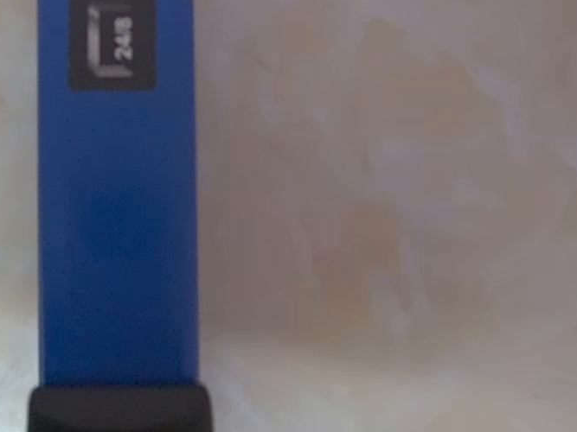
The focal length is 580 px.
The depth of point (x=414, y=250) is 15 cm.
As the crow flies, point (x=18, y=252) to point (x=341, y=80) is 8 cm.
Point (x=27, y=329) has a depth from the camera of 13 cm.
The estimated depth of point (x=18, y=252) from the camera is 13 cm.
